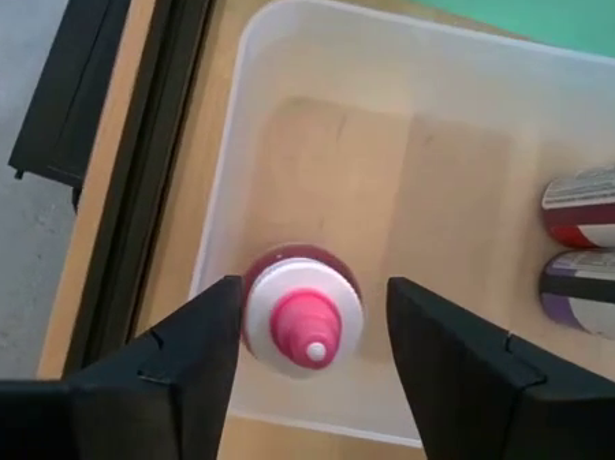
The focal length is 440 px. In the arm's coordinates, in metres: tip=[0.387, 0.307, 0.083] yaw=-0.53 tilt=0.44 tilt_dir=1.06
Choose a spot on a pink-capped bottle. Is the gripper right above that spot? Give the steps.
Pink-capped bottle: pixel (302, 313)
Going straight down, the gripper lands at: (312, 295)
Offset right in the image ≈ -0.003 m
Offset up in the image ≈ -0.002 m
Image right, in the arm's axes = (cos(yaw), sin(yaw)) = (cos(-0.53), sin(-0.53)) = (0.863, -0.506)
Image up, in the arm's axes = (-sin(yaw), cos(yaw)) = (0.506, 0.863)
Move = offset right × image right + offset up × image up = -0.003 × (0.863, -0.506) + (-0.002) × (0.506, 0.863) = (-0.004, 0.000) m
New position = tip + move = (0.387, 0.307) + (-0.004, 0.000) = (0.383, 0.307) m
Distance to move = √((-0.004)² + 0.000²) = 0.004 m
Lined up (within 0.02 m)? 0.004 < 0.02, so yes
